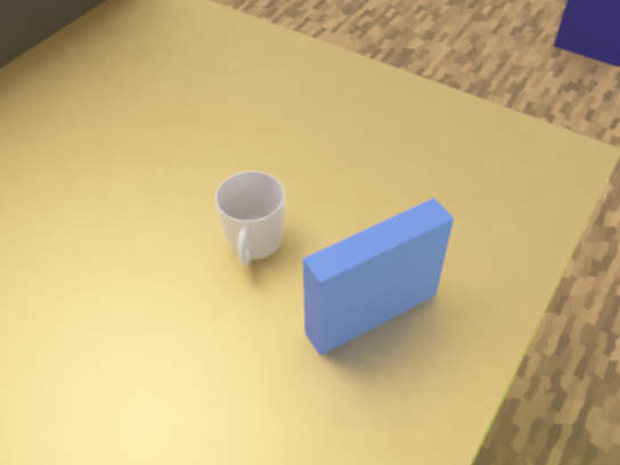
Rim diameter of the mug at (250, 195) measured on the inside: 3.3 inches
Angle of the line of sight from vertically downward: 40 deg
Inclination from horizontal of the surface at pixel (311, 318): 90 deg
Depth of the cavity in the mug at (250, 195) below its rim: 3.1 inches
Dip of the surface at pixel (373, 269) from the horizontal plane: 90 deg
